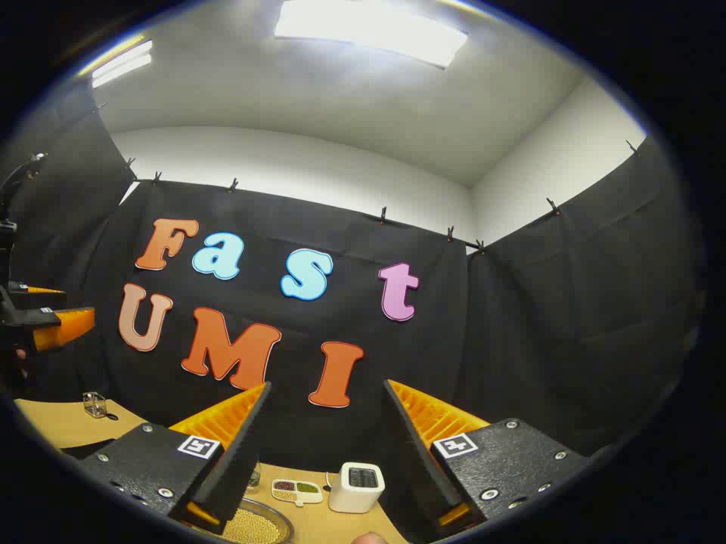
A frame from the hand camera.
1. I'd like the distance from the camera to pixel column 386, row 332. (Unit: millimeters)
834
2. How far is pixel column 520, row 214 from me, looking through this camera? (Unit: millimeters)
1492
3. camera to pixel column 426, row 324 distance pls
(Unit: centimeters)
86.8
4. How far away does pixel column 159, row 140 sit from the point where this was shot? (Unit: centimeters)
148.4
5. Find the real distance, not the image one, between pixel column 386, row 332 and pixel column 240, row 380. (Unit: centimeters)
54.3
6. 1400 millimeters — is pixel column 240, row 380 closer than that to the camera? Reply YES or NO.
YES
